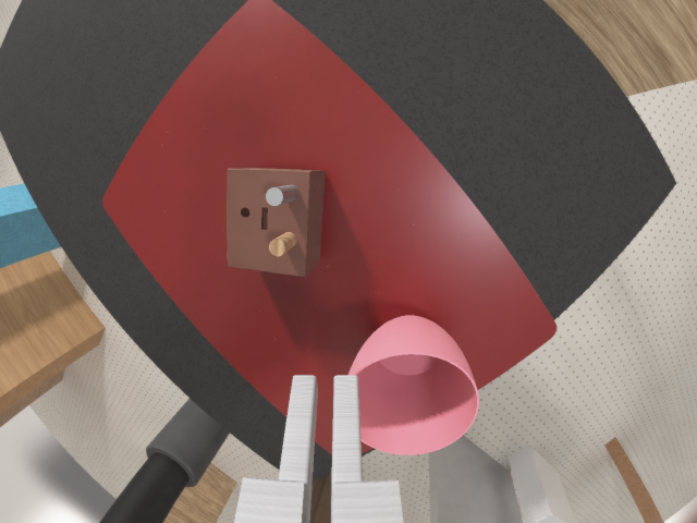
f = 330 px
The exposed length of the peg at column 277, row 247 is 22 millimetres.
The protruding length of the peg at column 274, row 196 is 29 millimetres.
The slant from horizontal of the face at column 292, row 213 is 0°.
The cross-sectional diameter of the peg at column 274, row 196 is 10 millimetres.
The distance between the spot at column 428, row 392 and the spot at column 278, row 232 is 170 millimetres.
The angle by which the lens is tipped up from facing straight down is 18°.
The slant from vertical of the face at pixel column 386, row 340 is 4°.
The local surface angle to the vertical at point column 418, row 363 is 90°.
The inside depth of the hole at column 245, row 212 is 8 millimetres.
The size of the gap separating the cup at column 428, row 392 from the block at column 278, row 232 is 60 millimetres.
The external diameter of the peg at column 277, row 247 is 10 millimetres.
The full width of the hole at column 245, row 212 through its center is 7 millimetres.
